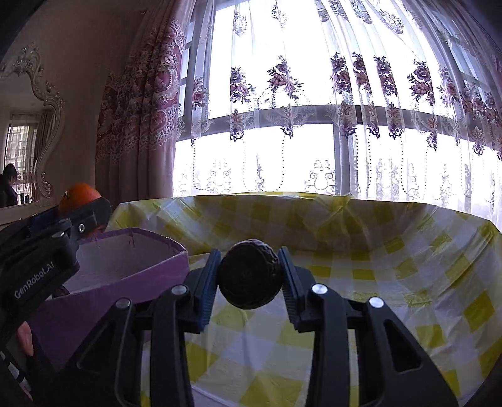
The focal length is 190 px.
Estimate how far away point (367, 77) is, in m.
0.487
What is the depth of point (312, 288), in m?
0.078
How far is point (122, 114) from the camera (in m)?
0.680
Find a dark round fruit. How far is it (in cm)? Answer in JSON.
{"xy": [250, 271], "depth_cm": 10.1}
